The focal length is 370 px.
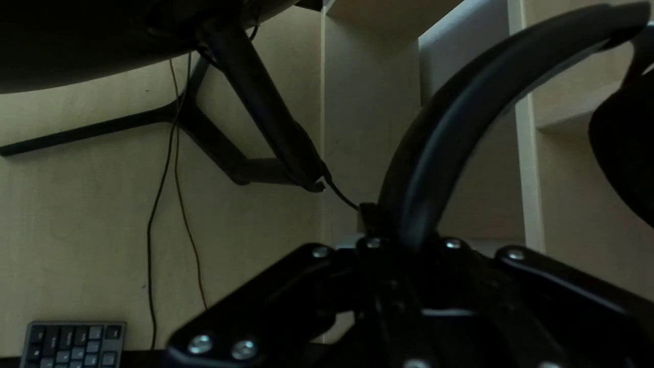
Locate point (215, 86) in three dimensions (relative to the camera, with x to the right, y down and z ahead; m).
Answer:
(-0.217, -0.195, 0.729)

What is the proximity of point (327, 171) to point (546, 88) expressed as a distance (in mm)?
260

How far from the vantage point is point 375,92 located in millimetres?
850

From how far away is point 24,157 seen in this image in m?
0.589

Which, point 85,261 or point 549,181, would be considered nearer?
point 549,181

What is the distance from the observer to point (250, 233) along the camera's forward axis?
71.8 cm

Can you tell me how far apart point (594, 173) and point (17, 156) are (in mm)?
768

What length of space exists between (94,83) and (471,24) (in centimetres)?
75.7

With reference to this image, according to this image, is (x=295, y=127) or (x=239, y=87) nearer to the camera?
(x=239, y=87)

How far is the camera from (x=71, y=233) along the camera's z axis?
0.601 meters

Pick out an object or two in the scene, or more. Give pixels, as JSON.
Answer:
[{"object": "band", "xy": [444, 128]}]

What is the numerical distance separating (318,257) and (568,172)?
0.999 ft

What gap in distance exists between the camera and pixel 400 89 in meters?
0.879

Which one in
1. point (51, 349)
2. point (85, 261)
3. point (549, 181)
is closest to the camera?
point (549, 181)

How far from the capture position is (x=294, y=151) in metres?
0.465

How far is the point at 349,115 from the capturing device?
0.816 meters

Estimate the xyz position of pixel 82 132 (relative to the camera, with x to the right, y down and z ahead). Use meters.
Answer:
(-0.399, -0.088, 0.612)

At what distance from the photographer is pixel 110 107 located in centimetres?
64.9
